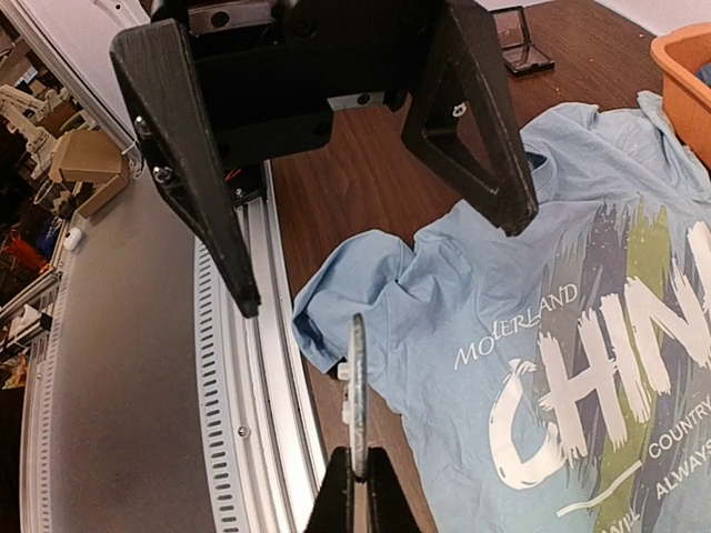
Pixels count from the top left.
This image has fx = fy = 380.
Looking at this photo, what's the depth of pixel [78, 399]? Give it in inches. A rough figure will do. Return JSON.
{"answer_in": 16}

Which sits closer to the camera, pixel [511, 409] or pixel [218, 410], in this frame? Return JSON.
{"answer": "pixel [511, 409]"}

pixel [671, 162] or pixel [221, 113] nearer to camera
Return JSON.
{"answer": "pixel [221, 113]"}

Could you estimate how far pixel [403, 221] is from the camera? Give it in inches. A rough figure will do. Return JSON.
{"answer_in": 16}

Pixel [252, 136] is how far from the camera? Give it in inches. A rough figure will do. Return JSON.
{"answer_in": 5}

